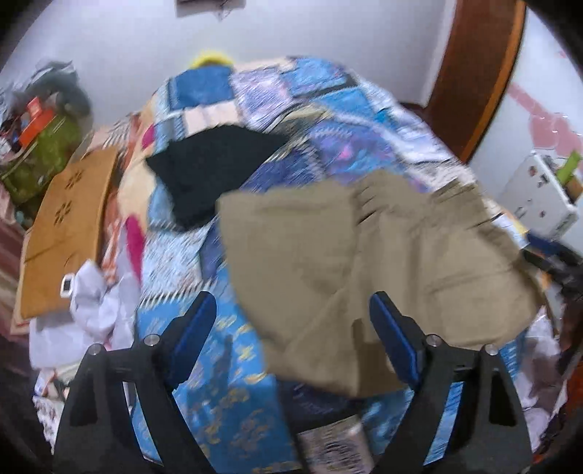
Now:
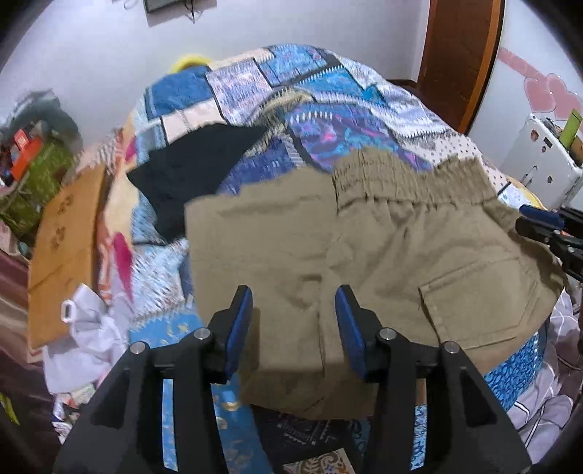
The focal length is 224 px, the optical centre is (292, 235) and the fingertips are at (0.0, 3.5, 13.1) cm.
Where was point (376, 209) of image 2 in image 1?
[393, 223]
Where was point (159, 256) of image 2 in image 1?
[175, 242]
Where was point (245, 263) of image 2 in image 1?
[274, 254]
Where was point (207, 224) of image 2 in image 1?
[241, 216]
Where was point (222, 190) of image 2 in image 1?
[247, 189]
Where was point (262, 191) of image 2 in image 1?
[291, 195]
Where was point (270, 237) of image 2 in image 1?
[298, 235]
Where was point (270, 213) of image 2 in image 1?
[297, 215]
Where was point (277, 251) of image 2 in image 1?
[304, 248]
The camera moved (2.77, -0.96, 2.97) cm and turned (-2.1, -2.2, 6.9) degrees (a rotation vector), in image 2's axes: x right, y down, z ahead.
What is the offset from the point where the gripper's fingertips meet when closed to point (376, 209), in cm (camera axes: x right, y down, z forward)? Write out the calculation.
Same point in image 1: (393, 223)
Lens distortion: too large to triangulate
Estimated depth ≈ 14.3 cm
Right of the camera ≈ 5.7 cm
Down from the camera ≈ -1.7 cm
Offset = (right, down, depth) − fingertips = (5.7, -1.7, 14.3) − (0.0, 3.5, 13.1) = (5.7, -5.2, 1.2) cm
Would the fingertips close on that exact spot? no
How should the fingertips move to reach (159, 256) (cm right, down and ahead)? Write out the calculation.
Same point in image 1: (175, 242)
Lens distortion: too large to triangulate
Estimated depth ≈ 28.9 cm
Right of the camera ≈ -19.7 cm
Down from the camera ≈ 3.2 cm
Offset = (right, down, depth) − fingertips = (-19.7, 3.2, 28.9) − (0.0, 3.5, 13.1) = (-19.7, -0.3, 15.8) cm
Would the fingertips close on that exact spot? no
